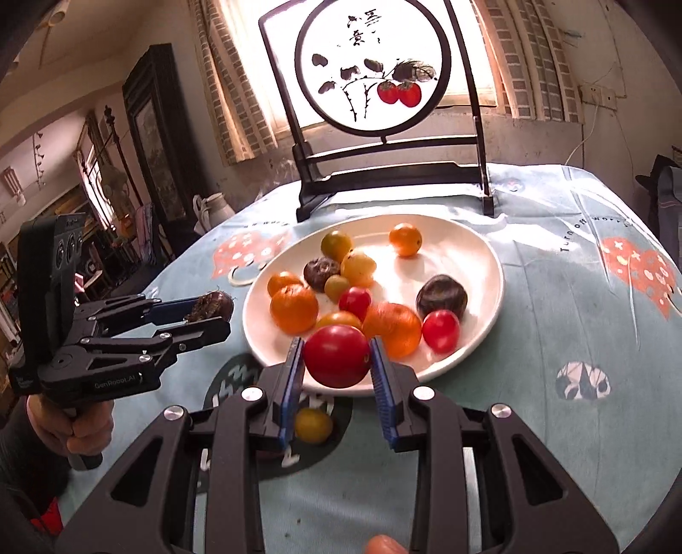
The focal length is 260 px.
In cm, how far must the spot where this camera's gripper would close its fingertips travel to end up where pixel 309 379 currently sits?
4.9

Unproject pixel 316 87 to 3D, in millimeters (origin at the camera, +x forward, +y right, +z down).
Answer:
(410, -42, -369)

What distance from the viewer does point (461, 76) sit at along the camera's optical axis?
2.220ft

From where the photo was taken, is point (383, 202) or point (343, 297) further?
point (383, 202)

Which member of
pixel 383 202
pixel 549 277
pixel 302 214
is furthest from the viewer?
pixel 302 214

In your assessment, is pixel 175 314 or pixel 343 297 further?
pixel 343 297

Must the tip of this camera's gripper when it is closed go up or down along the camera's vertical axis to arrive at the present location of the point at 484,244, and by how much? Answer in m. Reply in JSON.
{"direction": "up", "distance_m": 0.070}

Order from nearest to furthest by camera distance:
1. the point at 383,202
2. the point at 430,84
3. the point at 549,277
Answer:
the point at 549,277 → the point at 430,84 → the point at 383,202

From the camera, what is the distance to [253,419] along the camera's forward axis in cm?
6.7

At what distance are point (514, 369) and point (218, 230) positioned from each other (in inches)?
24.08

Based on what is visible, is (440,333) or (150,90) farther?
(150,90)

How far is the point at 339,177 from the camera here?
49.2 centimetres

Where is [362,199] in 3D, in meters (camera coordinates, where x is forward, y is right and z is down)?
(0.495, 0.048, -0.154)

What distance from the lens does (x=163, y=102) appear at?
1033 millimetres

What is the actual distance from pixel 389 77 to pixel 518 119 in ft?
2.431

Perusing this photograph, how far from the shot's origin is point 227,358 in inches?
9.68

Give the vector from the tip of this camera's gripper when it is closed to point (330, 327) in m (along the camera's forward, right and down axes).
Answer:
(-0.016, -0.004, -0.015)

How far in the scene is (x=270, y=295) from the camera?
0.271 m

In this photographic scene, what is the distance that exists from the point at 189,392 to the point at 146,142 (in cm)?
186.4

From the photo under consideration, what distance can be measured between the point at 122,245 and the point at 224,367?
3026 mm

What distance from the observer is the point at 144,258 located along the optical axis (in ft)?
5.365

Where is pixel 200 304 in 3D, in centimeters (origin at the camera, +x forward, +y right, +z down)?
(18.4, -10.7, 2.1)

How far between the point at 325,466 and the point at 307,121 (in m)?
1.215

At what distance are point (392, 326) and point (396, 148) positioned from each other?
355mm

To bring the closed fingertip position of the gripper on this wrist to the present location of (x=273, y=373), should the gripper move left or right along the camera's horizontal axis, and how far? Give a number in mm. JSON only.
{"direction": "left", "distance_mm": 25}

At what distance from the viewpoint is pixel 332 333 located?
10.9 cm

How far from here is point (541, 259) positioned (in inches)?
8.62
